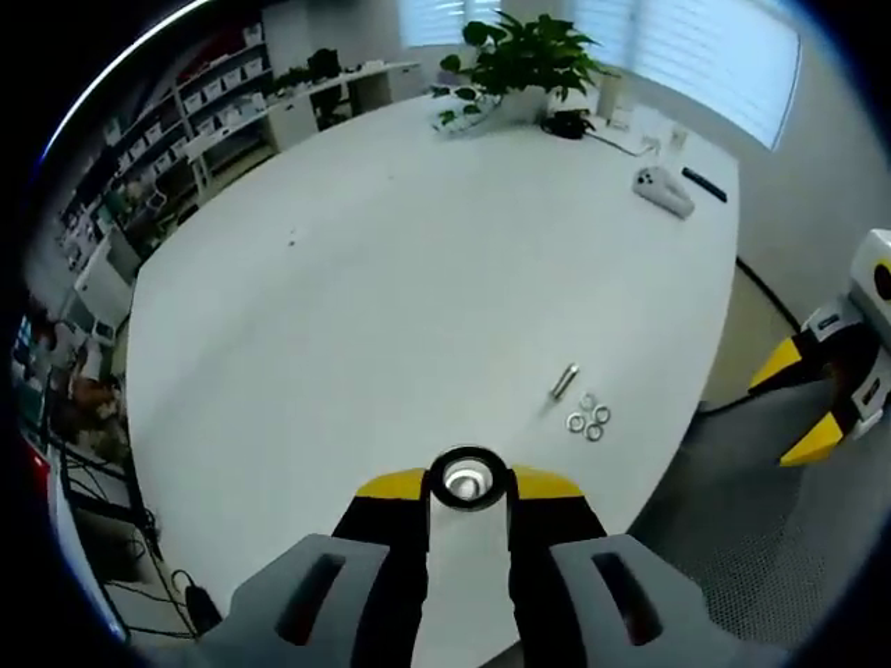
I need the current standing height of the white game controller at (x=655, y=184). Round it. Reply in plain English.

I'd say 5 centimetres.

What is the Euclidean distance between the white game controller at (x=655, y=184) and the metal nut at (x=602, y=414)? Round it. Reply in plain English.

It comes to 48 centimetres.

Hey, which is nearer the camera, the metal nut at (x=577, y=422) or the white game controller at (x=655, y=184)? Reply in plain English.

I'd say the metal nut.

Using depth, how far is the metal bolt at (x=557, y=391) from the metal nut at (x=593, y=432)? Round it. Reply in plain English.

The distance is about 6 centimetres.

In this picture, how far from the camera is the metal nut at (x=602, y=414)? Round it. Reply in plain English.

Estimated at 27 centimetres.

